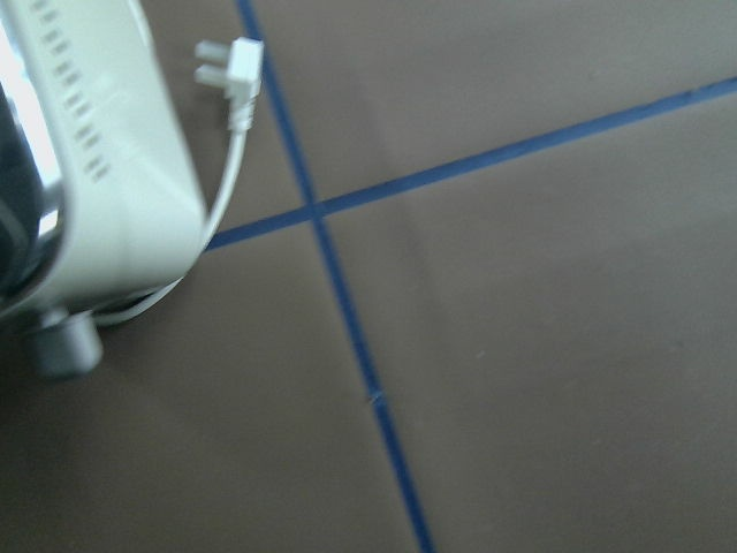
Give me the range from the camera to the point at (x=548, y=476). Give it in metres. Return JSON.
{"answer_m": 0.364}

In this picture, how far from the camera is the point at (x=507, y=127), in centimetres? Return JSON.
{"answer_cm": 35.6}

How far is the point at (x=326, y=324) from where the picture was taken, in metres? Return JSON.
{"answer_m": 0.362}

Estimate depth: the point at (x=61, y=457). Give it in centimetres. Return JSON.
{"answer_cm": 36.6}

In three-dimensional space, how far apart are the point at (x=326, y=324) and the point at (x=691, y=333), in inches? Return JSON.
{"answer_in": 9.7}

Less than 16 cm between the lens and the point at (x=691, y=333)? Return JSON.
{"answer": false}

